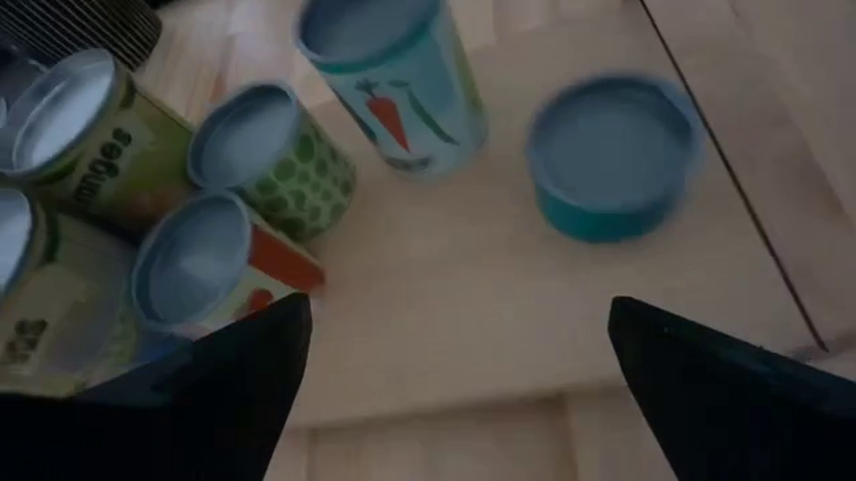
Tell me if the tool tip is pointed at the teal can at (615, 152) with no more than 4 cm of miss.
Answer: no
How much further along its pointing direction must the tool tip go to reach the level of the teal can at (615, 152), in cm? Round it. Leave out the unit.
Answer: 8
